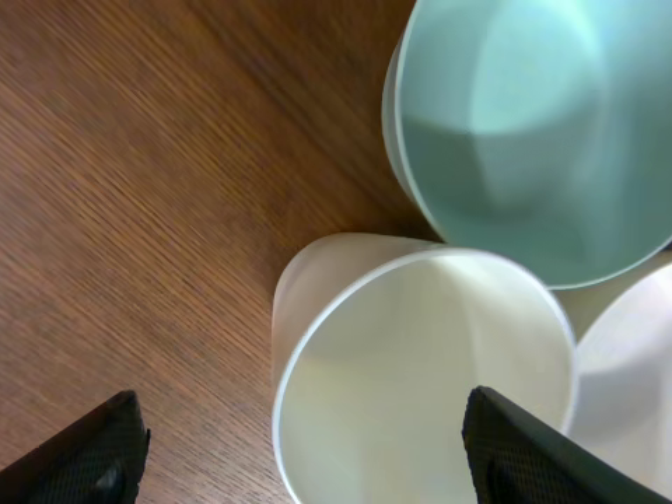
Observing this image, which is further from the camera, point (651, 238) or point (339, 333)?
point (339, 333)

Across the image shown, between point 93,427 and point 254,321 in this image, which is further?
point 254,321

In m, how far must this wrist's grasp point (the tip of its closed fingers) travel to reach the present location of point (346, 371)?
0.082

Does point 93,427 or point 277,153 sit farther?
point 277,153

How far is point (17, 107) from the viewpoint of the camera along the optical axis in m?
0.145

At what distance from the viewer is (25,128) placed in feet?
0.481

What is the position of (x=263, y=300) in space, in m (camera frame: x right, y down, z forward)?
(-0.029, 0.019, 0.178)

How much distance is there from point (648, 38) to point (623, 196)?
56mm

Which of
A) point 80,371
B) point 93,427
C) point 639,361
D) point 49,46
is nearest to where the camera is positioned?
point 93,427

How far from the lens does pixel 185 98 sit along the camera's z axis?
0.157 meters

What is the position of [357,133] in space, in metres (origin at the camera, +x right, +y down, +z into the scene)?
(0.008, -0.045, 0.174)

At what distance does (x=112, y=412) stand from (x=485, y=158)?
0.161m

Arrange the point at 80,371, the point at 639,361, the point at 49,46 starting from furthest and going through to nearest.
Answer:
the point at 639,361 → the point at 80,371 → the point at 49,46

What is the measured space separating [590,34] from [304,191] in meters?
0.125

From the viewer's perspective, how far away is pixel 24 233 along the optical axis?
0.501 feet

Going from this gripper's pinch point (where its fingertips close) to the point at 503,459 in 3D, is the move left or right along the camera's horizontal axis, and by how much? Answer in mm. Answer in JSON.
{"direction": "right", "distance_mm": 36}

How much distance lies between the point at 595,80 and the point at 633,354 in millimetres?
130

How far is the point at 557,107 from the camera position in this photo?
18.9 centimetres

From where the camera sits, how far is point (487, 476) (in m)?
0.088

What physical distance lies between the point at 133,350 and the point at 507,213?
0.157m

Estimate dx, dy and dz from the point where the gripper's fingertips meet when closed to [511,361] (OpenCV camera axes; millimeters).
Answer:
(55, -3, 34)

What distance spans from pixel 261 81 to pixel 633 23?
135mm

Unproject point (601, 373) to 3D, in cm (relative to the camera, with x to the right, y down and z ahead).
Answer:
(12.6, 5.8, 22.3)

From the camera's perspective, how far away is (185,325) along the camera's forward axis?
0.173m

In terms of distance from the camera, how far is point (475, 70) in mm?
178

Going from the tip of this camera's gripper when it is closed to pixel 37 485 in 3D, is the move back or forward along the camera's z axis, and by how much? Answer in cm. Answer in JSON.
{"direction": "back", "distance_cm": 3.7}

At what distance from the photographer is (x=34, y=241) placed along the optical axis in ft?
0.505
